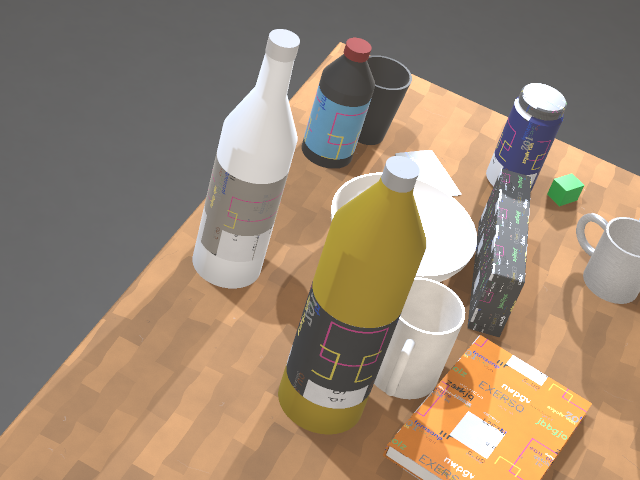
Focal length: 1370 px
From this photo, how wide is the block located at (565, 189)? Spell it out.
Four centimetres.
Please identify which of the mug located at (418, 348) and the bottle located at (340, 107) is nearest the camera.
The mug.
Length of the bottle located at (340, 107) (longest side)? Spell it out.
Seventeen centimetres.
